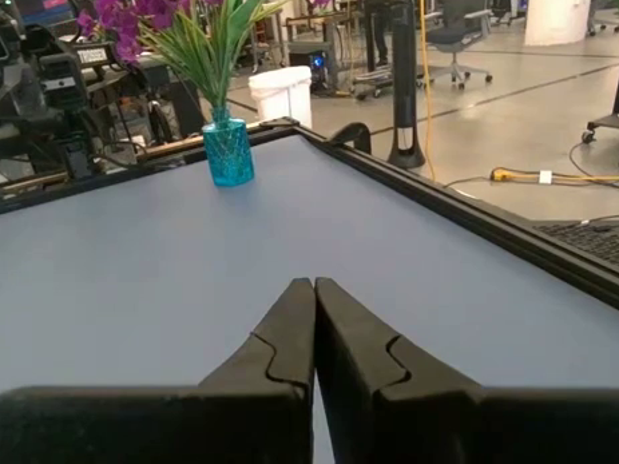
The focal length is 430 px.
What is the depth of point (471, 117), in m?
3.676
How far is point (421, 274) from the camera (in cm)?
36.8
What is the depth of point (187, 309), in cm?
37.2
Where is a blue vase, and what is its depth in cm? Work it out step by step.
Pixel: (223, 131)
Edge pixels: (220, 108), (234, 185)
Apparent size = √((234 − 220)² + (185 − 108)²) = 78 px
Physical size ≈ 10.9 cm
Depth = focal length × physical size ÷ apparent size = 430 × 10.9 ÷ 78 = 60.1 cm
